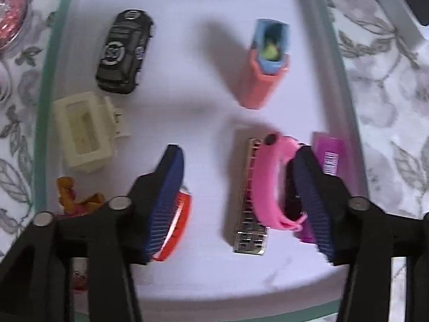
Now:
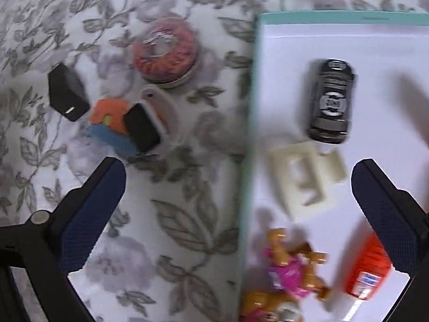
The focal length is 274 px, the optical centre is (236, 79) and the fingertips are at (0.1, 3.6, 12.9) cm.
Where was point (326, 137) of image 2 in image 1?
[111, 87]
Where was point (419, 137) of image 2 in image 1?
[224, 88]
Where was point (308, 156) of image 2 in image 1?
[89, 106]
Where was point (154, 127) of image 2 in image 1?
out of view
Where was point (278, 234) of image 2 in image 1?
[64, 183]
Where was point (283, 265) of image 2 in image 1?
[71, 214]
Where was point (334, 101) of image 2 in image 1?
[113, 51]
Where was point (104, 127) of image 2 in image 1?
out of view
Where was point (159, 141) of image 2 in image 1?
out of view
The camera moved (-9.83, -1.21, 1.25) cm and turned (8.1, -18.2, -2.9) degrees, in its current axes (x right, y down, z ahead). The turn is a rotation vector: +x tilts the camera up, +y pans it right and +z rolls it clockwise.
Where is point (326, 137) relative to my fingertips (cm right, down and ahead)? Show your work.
In image 1: (111, 87)
Lens distortion: too large to triangulate
Depth by eye ≈ 19.5 cm
Right of the camera ≈ 6.8 cm
Down from the camera ≈ 4.4 cm
Offset = (right, down, depth) - fingertips = (6.8, 4.4, 19.5) - (0.1, 3.6, 12.9) = (6.7, 0.8, 6.6) cm
Between the fingers? no
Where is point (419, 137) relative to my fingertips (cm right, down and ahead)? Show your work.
In image 1: (224, 88)
Lens distortion: too large to triangulate
Depth by eye ≈ 18.9 cm
Right of the camera ≈ 15.4 cm
Down from the camera ≈ 4.9 cm
Offset = (right, down, depth) - fingertips = (15.4, 4.9, 18.9) - (0.1, 3.6, 12.9) = (15.3, 1.3, 6.0) cm
Between the fingers? no
